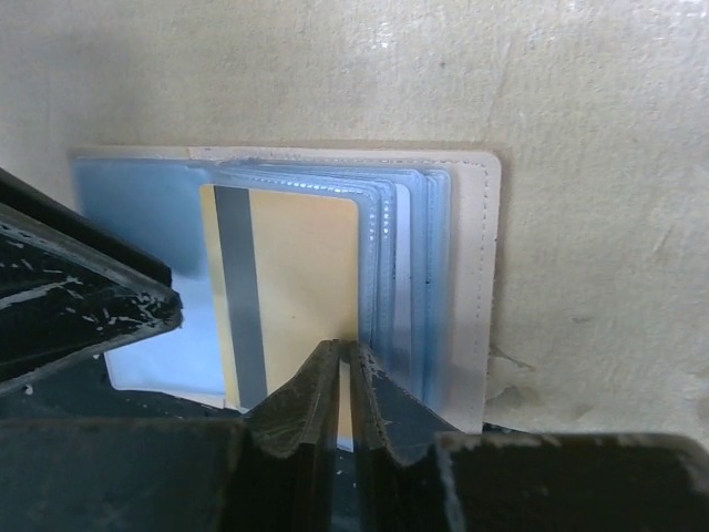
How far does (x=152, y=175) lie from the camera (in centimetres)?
17.0

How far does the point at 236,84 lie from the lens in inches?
5.97

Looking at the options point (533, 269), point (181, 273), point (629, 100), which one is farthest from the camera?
point (181, 273)

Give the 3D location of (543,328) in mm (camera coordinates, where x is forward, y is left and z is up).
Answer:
(139, -55, -18)

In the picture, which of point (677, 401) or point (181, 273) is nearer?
point (677, 401)

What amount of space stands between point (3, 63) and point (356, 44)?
15.1cm

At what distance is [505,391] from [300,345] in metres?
0.069

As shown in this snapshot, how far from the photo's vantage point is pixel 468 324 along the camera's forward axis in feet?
0.482

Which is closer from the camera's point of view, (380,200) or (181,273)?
(380,200)

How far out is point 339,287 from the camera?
6.02 inches

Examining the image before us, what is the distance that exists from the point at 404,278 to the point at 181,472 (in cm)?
11.8

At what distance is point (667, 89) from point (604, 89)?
0.043 ft

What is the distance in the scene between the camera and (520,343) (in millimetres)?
143

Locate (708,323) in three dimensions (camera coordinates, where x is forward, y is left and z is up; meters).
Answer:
(0.122, -0.090, -0.015)

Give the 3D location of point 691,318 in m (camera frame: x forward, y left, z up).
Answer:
(0.123, -0.087, -0.014)

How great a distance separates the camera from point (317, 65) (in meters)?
0.140

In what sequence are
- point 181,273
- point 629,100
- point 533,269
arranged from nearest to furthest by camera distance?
point 629,100 < point 533,269 < point 181,273

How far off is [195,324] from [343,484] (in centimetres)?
8.4

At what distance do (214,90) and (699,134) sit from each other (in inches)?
5.32

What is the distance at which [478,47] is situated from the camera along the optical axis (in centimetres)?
12.2

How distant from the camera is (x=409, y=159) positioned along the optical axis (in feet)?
0.453

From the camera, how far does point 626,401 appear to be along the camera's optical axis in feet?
0.449

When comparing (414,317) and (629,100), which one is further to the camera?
(414,317)
